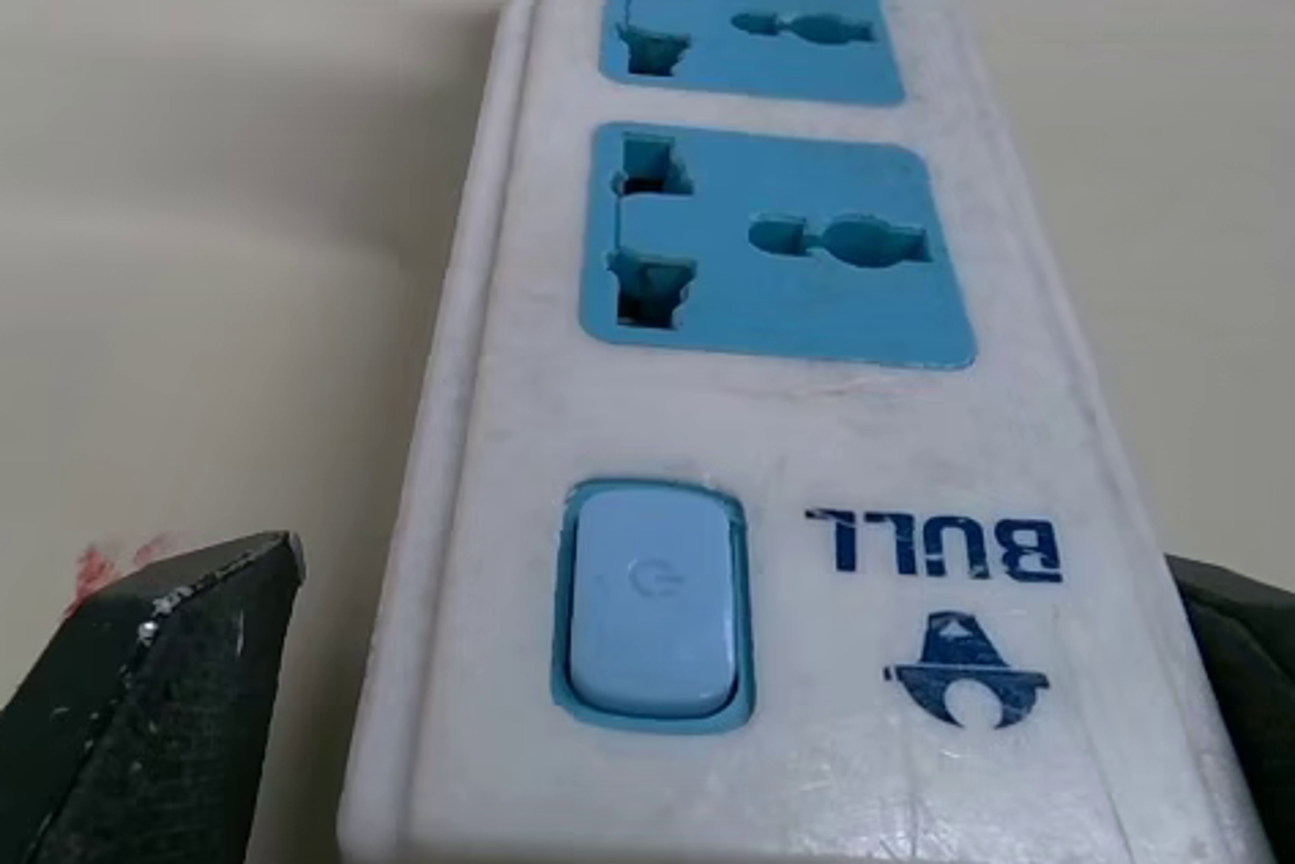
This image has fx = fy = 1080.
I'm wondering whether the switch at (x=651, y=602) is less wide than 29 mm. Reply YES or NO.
YES

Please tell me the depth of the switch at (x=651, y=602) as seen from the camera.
~0.071 m

